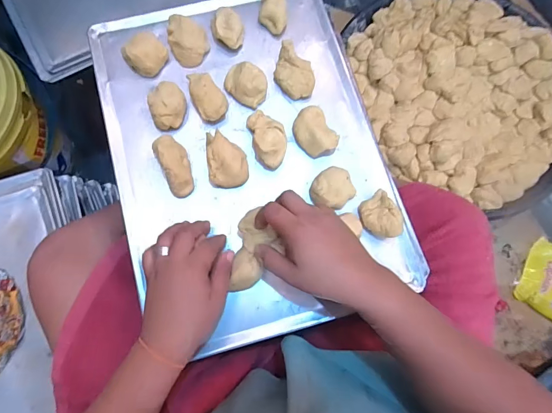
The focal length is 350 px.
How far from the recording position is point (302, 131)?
442 mm

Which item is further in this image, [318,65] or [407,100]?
[407,100]

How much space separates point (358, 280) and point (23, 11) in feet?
2.23

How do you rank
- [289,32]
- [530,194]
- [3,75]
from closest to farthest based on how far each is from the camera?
[289,32] → [3,75] → [530,194]

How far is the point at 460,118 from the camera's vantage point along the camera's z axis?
0.78m

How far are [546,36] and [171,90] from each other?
837mm

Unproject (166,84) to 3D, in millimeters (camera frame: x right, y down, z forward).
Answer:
(-140, -155, 439)

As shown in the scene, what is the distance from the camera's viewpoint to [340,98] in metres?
0.48

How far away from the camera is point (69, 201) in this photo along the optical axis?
600 millimetres

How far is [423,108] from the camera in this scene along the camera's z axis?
789 mm

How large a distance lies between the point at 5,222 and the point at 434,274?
2.129ft

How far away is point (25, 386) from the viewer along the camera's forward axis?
50.3 centimetres

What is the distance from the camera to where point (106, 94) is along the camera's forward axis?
1.468 ft

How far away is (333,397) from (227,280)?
157 millimetres

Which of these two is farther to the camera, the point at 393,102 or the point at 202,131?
the point at 393,102

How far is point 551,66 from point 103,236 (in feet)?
3.19

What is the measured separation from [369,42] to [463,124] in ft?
0.90

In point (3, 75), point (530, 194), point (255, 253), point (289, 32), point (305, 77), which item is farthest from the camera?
point (530, 194)

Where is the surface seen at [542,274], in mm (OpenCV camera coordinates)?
(587, 151, 823)

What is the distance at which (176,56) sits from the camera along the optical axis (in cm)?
46.4

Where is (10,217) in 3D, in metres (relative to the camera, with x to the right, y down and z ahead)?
(-0.427, 0.018, 0.547)

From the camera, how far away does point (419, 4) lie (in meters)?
0.84

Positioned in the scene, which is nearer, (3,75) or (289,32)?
(289,32)
